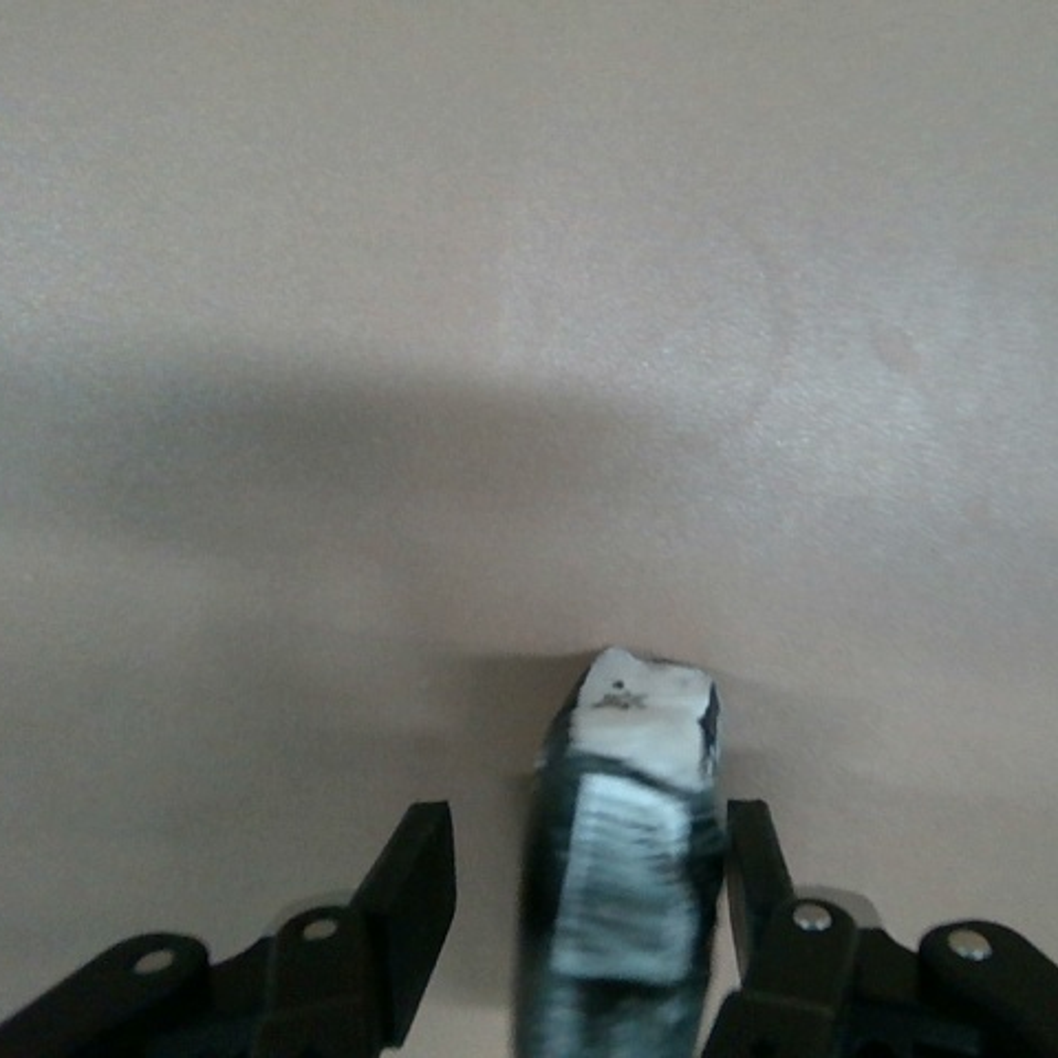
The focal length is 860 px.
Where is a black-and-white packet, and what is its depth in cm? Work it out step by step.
Pixel: (629, 860)
Opposite edges: (525, 847), (722, 873)
Apparent size = sqrt((722 - 525)^2 + (873 - 847)^2) = 199 px
Real size ≈ 2.9 cm
Distance = focal length * real size / apparent size = 860 * 2.9 / 199 = 12.5 cm
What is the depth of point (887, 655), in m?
0.173
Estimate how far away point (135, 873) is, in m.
0.166
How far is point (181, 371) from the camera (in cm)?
15.6
